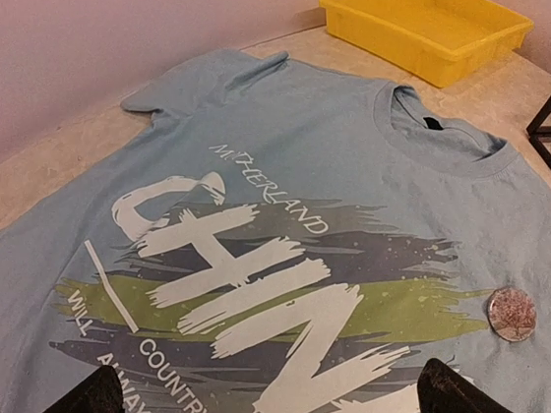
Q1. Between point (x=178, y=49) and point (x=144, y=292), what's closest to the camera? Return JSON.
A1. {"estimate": "point (x=144, y=292)"}

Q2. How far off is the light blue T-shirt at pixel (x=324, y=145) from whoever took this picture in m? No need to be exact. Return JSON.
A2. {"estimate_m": 0.33}

